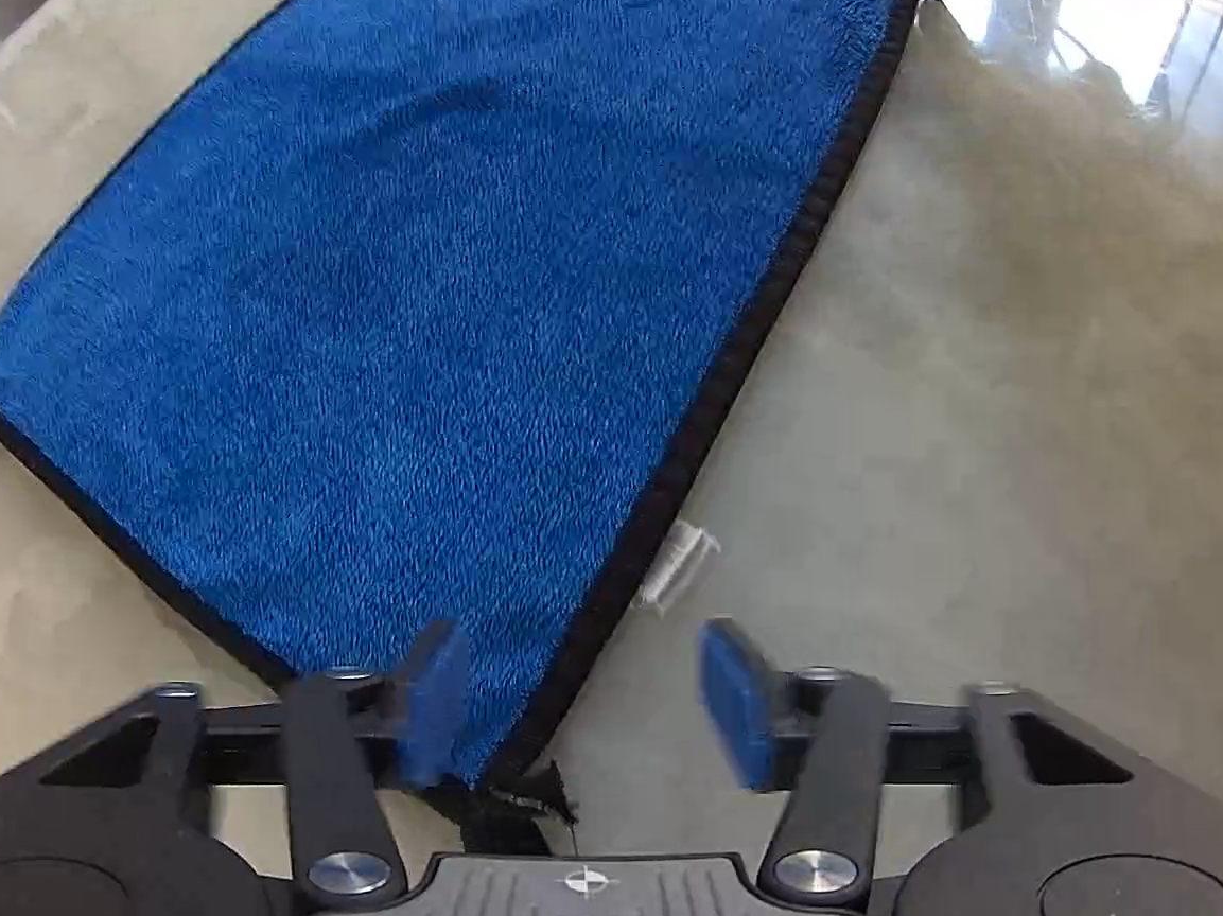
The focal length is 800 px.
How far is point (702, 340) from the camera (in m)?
0.198
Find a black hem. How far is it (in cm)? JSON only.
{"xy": [746, 348], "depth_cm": 19.6}
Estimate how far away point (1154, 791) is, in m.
0.061
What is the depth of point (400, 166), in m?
0.247
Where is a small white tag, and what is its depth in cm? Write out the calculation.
Pixel: (679, 560)
Edges: (649, 610), (702, 528)
Span in the image = sqrt((702 - 649)^2 + (610 - 528)^2) = 98 px
True span ≈ 2.2 cm
Distance = focal length * true span / span in the image = 800 * 2.2 / 98 = 18.0 cm
